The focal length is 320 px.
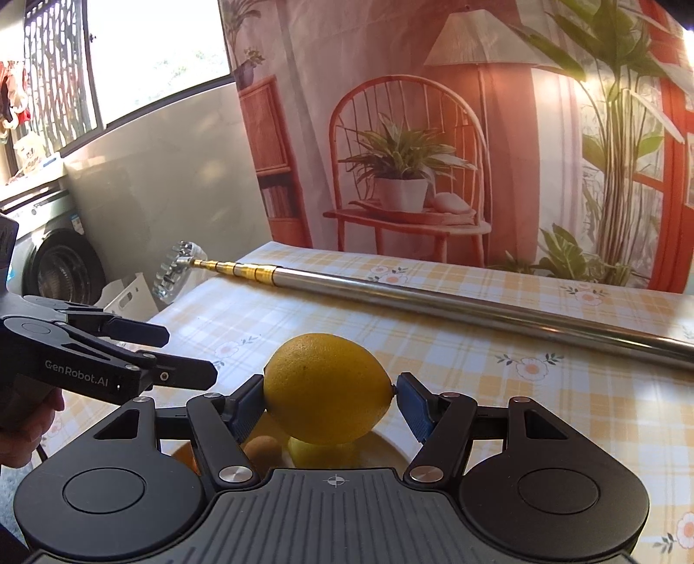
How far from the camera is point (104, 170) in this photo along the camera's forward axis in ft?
3.53

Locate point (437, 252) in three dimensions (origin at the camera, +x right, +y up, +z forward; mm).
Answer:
(254, 124, 761)

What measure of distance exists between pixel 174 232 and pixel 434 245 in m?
1.06

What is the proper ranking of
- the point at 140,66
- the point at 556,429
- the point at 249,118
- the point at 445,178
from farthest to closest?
the point at 140,66
the point at 249,118
the point at 445,178
the point at 556,429

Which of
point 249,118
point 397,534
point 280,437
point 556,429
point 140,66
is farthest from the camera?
point 140,66

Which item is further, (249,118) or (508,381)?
(249,118)

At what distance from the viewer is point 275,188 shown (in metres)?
0.97

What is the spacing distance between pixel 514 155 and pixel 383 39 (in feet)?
1.25

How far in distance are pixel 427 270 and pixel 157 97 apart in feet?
4.75

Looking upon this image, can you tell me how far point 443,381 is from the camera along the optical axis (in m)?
0.27

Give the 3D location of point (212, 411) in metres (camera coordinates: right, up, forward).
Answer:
(-0.034, -0.030, 0.084)

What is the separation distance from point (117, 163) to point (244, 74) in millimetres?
719

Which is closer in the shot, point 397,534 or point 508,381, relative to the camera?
point 397,534

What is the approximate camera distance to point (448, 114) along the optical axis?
22.15 inches

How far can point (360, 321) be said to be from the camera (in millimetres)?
367

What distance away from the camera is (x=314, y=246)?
3.282ft

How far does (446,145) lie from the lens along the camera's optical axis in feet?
2.00

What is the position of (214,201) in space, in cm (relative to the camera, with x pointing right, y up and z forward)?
(-48.7, 41.8, 122.0)

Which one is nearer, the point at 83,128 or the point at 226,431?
the point at 226,431

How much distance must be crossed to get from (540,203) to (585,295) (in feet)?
1.03

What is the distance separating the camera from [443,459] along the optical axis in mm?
62

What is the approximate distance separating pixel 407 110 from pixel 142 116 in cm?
108.6

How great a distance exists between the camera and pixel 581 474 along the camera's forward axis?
0.05 meters
